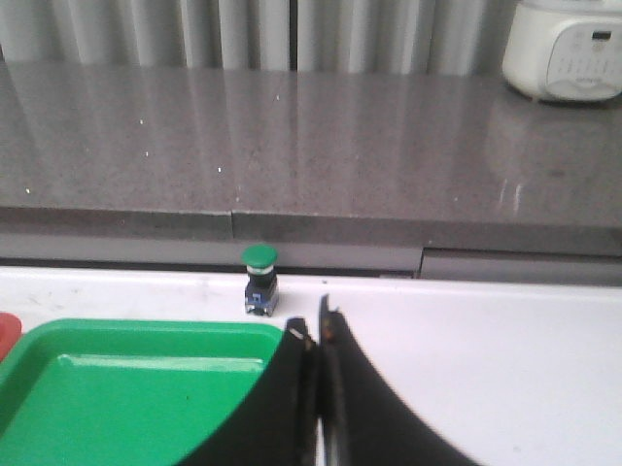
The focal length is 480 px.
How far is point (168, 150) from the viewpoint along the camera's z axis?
687mm

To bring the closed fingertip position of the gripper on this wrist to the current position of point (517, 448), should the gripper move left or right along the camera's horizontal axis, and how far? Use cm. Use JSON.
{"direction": "right", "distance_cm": 17.3}

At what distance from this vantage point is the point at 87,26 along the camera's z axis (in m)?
1.073

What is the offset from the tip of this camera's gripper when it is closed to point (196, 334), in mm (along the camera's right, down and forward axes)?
(-112, 79, 356)

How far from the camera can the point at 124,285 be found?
0.578 m

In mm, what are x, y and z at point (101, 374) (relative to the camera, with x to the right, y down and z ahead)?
(-197, 146, 461)

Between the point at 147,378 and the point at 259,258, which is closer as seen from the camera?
the point at 147,378

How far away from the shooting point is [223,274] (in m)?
0.599

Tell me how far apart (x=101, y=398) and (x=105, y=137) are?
42.2 centimetres

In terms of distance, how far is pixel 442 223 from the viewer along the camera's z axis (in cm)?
53.9

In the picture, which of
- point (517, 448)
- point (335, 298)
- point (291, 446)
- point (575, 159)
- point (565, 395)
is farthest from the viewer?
point (575, 159)

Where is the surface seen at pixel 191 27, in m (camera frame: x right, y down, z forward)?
(-0.256, -0.429, 1.065)

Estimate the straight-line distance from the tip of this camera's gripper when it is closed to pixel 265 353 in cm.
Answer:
37.2

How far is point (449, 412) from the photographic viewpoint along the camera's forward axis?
17.08 inches

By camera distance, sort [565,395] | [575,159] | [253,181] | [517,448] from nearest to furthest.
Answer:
[517,448], [565,395], [253,181], [575,159]

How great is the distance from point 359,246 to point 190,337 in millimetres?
222

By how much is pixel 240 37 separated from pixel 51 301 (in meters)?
0.745

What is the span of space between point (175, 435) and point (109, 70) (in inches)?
34.72

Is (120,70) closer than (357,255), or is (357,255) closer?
(357,255)

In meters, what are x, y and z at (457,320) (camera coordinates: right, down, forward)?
(0.166, 0.110, 0.533)

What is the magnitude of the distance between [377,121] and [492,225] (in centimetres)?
33.6

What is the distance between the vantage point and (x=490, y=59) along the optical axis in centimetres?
109.3

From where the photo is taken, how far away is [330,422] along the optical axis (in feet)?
0.271

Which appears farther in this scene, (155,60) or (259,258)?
(155,60)

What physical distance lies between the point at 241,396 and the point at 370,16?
34.32 inches

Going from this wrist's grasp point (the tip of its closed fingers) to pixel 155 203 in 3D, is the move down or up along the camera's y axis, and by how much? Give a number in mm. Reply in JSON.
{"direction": "up", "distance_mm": 53}

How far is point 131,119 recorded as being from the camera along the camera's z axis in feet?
2.599
